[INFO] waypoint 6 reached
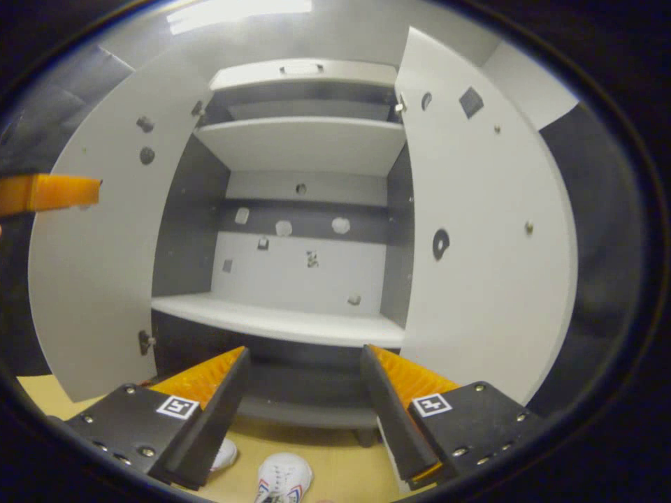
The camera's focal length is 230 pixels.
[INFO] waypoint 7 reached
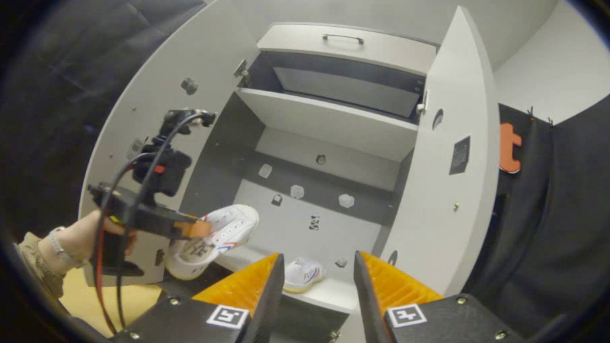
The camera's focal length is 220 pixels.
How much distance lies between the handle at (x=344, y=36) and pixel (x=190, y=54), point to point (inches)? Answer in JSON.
{"estimate_in": 15.0}
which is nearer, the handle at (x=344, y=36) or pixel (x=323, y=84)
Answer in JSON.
{"estimate": "handle at (x=344, y=36)"}
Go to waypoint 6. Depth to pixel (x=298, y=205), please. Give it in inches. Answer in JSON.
{"estimate_in": 24.3}
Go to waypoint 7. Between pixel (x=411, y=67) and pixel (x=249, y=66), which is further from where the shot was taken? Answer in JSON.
{"estimate": "pixel (x=249, y=66)"}
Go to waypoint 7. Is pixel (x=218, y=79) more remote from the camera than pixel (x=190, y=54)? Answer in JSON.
{"estimate": true}
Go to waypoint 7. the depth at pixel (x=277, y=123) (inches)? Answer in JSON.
{"estimate_in": 27.6}
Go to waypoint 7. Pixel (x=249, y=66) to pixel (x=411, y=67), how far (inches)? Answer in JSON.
{"estimate_in": 16.9}
